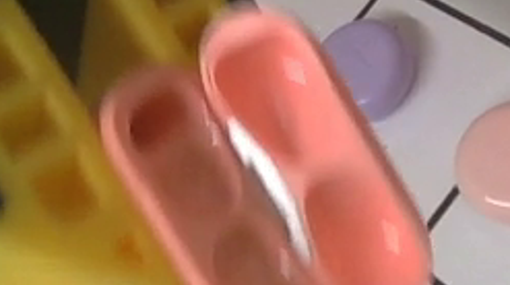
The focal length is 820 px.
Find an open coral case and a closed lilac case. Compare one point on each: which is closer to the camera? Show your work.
Open coral case: pixel (271, 207), depth ≈ 14.7 cm
Closed lilac case: pixel (368, 62), depth ≈ 36.0 cm
Compare the depths: 14.7 < 36.0
Closer to the camera: open coral case
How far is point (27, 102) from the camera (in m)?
0.133
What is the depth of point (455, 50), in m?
0.365
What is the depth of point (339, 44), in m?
0.372
